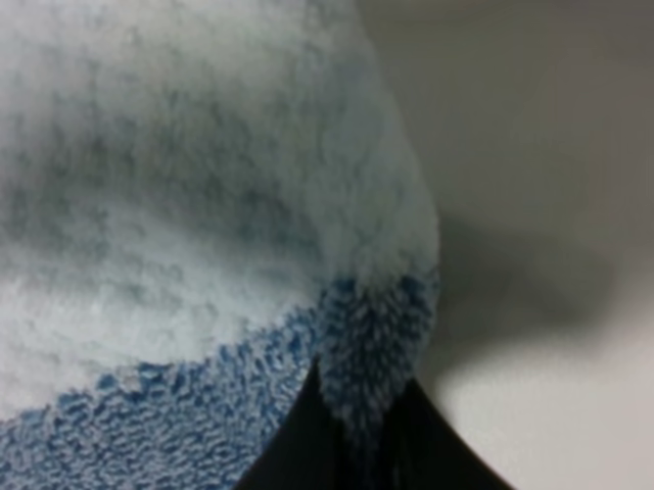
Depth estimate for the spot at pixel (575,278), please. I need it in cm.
10.9
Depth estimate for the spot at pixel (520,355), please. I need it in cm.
11.8
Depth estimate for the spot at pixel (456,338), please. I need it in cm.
11.9
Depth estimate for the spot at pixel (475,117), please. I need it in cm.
10.1
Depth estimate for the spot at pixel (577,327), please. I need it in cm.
11.3
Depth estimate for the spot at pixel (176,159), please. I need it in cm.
10.7
